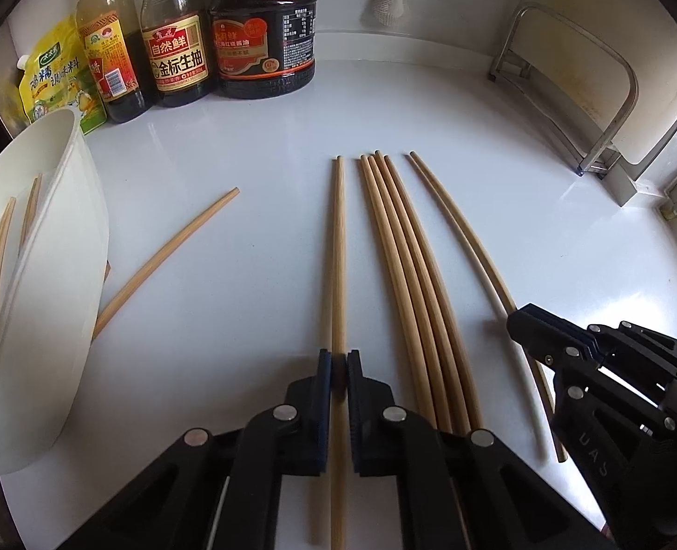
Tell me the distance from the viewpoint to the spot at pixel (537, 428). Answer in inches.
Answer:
Depth: 4.6 inches.
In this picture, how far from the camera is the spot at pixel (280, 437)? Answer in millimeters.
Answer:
It's roughly 66 millimeters from the lens.
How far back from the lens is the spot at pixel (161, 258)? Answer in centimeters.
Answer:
I'd estimate 14.5 centimeters.
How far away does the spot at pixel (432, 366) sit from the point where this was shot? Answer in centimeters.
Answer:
12.9 centimeters from the camera.
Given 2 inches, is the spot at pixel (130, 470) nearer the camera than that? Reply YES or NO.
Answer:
NO.
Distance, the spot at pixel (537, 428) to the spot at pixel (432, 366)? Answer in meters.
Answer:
Straight line: 0.083 meters.
